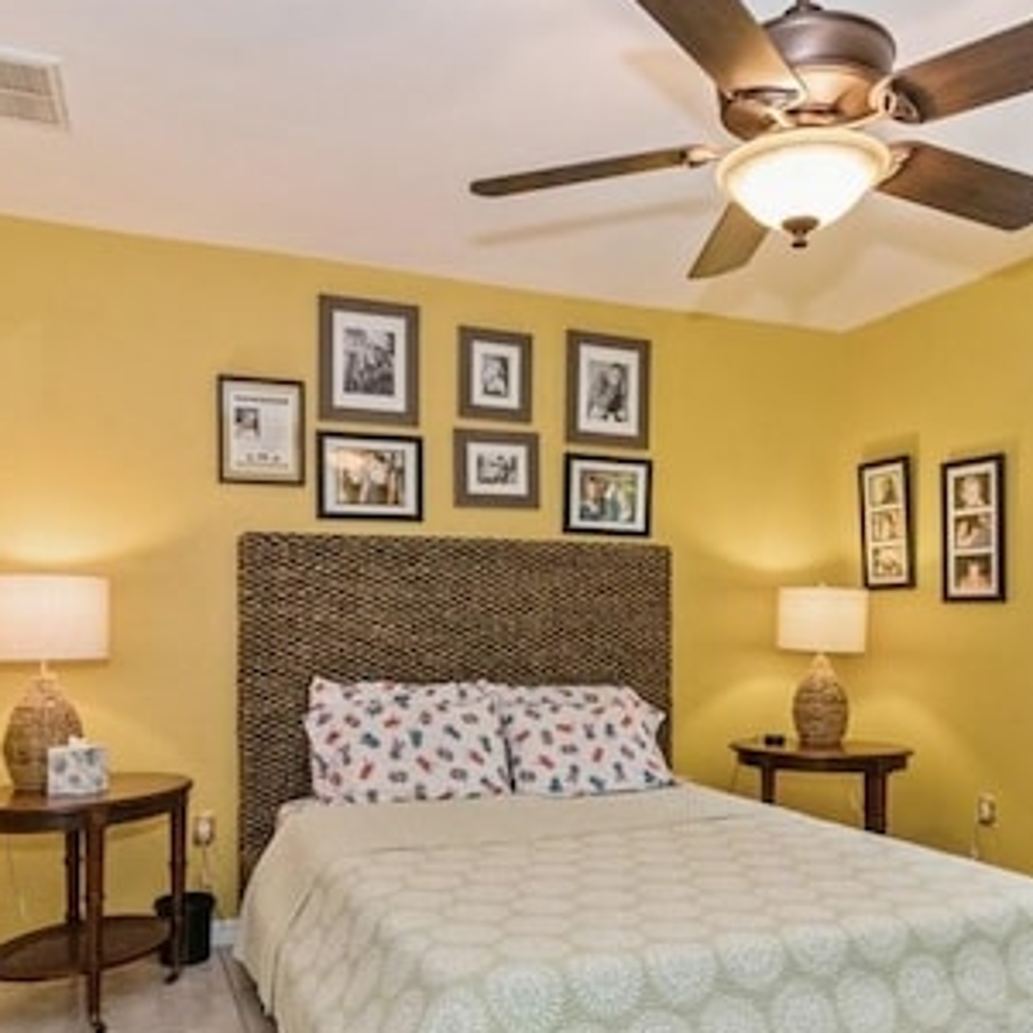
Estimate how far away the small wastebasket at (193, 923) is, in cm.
351.8
